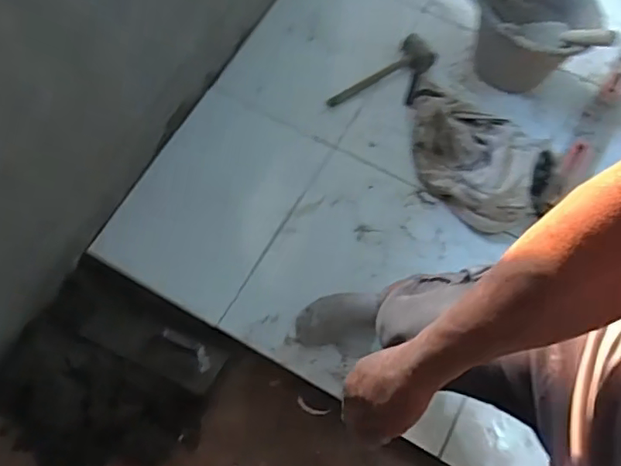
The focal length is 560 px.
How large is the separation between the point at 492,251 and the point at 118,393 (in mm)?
820

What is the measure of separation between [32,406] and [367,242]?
2.433 ft

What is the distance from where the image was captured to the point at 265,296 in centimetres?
119.8

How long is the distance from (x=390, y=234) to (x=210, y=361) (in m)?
0.472

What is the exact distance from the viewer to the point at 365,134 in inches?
53.84

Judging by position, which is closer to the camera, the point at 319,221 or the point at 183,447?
the point at 183,447

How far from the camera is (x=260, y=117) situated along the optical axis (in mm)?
1440

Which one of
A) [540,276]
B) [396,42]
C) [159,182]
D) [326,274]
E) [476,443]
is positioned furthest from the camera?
[396,42]

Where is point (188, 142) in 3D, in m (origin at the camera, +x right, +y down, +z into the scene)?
(-0.301, -0.224, 1.385)

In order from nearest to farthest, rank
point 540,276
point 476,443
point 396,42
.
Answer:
point 540,276 → point 476,443 → point 396,42

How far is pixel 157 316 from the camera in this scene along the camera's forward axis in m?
1.187

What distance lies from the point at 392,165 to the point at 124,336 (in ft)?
2.347

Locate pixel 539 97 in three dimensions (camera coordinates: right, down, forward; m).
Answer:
(0.596, -0.352, 1.461)

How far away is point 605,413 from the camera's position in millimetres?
422

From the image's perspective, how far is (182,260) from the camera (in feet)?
4.123

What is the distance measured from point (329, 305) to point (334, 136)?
1.440 ft

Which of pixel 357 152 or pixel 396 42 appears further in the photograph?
pixel 396 42

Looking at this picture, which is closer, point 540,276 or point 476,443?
point 540,276

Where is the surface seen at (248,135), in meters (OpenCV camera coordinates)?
(-0.153, -0.242, 1.399)

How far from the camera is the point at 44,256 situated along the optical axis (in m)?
1.106

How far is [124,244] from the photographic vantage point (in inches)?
49.30

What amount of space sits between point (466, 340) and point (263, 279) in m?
0.821

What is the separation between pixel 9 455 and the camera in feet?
3.734
